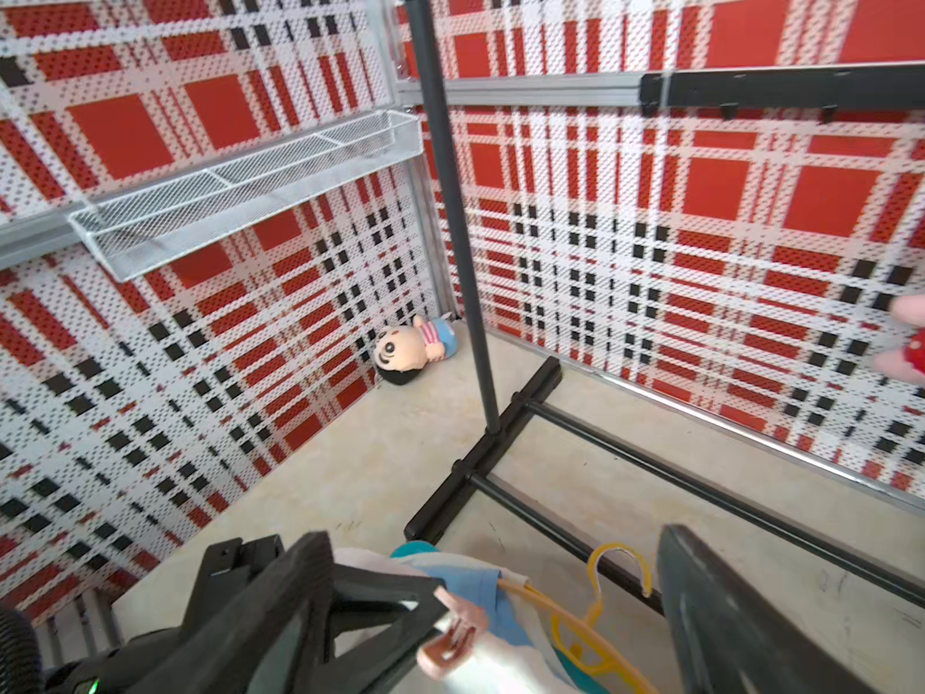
Q: to point at the pink clothespin how must the gripper move in left right and up down
Measure in mm. Just the number. Count right and up as positive.
A: (-21, -103)
Q: Compute the distance along the gripper's forward axis from the finger tips to the pink clothespin. Measure in mm. Just the number.
A: 34
